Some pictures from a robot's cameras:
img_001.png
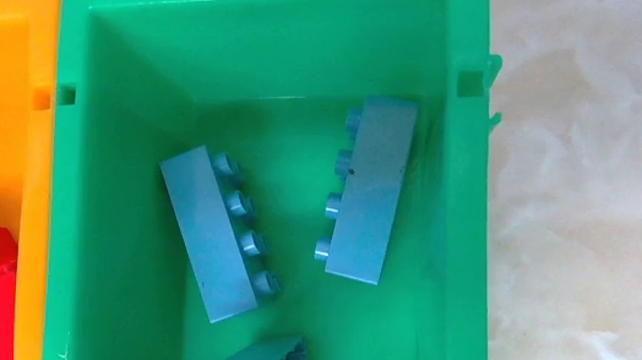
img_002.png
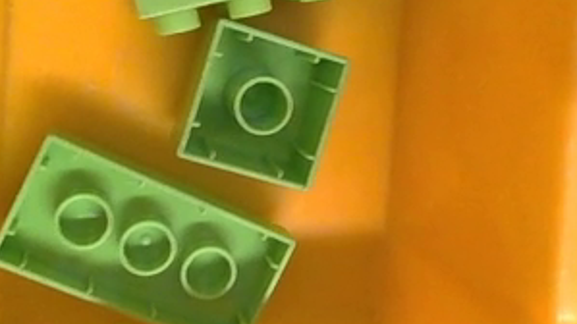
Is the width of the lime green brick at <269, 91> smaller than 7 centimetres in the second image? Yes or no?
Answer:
Yes
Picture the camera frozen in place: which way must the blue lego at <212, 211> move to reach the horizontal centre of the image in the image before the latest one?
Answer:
right
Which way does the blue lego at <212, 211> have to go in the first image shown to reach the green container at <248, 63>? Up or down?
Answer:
up
